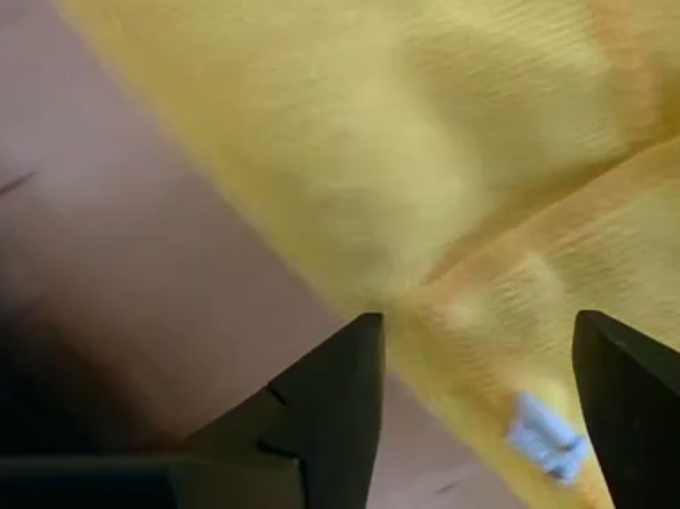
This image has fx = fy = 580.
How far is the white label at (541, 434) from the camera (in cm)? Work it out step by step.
Physical span ≈ 2.0 cm
Endpoints: (515, 414), (581, 466)
Span in the image = √((581 - 515)² + (466 - 414)²) = 84 px
Depth = focal length · physical span / span in the image = 580 · 2.0 / 84 = 13.8 cm
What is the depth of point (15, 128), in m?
0.122
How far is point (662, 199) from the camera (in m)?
0.113
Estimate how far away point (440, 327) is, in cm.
12.7
